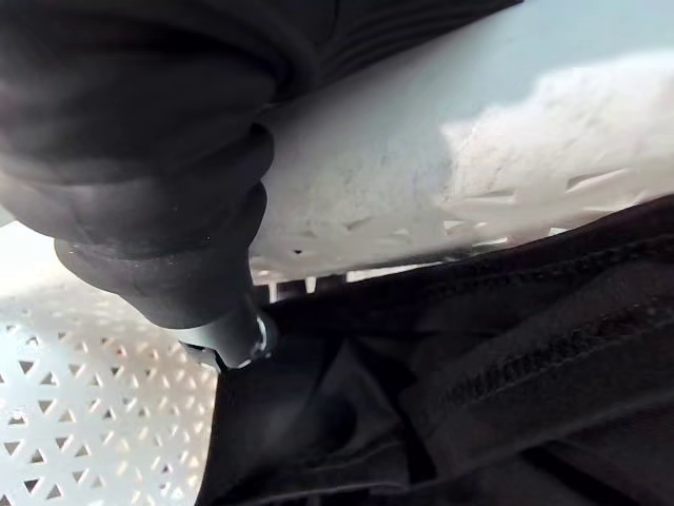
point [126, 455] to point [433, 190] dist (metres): 0.18
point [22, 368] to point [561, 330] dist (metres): 0.18
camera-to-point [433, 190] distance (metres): 0.07
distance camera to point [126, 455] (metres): 0.15
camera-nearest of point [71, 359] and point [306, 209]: point [306, 209]
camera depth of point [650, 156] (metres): 0.07
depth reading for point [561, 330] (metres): 0.08
